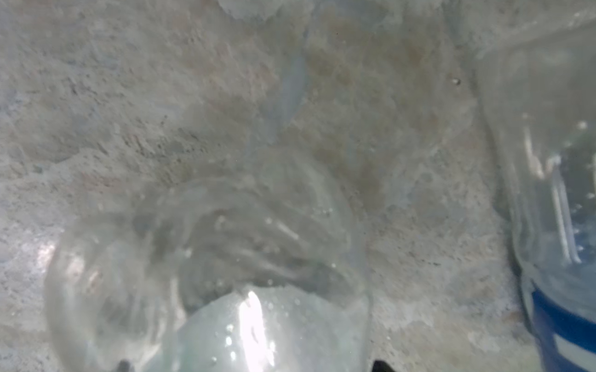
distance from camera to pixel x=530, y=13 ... 0.113 metres
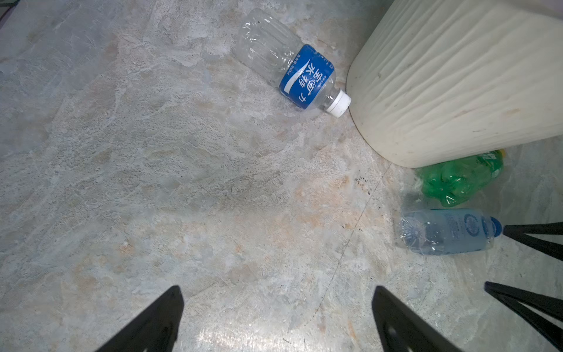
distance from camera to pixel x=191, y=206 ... 0.231 metres
